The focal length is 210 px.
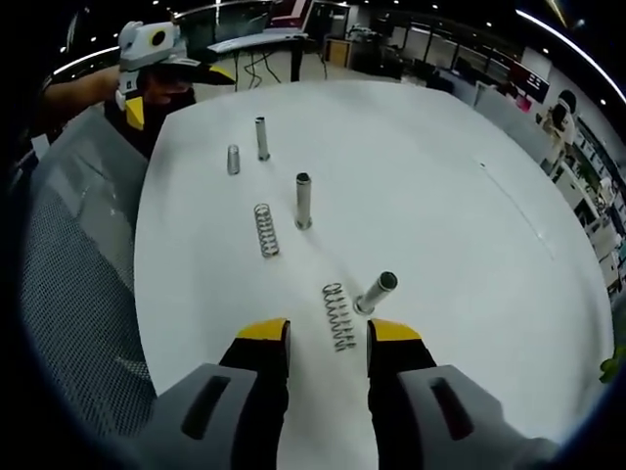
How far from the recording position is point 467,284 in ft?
0.551

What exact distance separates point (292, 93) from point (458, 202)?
1.420 feet

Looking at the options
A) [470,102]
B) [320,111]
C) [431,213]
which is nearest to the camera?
[431,213]

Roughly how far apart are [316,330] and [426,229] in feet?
0.504

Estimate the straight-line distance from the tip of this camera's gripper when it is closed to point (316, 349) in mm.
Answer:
25

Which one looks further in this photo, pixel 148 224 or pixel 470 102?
pixel 470 102

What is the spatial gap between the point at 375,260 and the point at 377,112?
0.360 metres

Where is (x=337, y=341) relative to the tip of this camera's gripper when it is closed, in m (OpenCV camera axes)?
(0.009, 0.019, 0.012)

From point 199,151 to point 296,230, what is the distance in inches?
8.67

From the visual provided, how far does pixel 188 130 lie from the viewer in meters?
0.309

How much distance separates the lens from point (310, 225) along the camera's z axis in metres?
0.196

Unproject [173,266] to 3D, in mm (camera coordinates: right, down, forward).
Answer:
(-139, 33, 158)

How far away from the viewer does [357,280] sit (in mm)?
167

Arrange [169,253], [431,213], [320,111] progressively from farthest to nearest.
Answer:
1. [320,111]
2. [431,213]
3. [169,253]

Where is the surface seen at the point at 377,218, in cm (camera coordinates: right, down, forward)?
(5.8, -1.3, 20.7)

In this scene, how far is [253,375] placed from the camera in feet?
0.193

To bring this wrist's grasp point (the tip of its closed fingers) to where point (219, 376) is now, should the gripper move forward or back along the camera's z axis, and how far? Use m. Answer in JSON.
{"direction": "back", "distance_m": 0.072}

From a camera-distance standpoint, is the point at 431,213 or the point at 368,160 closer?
the point at 431,213

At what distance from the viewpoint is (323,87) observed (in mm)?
466

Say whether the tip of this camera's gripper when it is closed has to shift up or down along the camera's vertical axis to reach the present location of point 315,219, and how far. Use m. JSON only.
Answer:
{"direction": "up", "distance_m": 0.073}

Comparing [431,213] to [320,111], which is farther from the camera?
[320,111]

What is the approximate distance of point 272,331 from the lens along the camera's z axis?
92mm

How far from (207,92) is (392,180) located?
3389 millimetres

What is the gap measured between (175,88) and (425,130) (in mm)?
474

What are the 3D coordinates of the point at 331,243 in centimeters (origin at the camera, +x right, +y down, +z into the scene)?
(0.9, 1.0, 18.6)

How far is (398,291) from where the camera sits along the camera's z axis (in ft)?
0.535

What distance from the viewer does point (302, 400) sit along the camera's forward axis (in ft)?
0.356
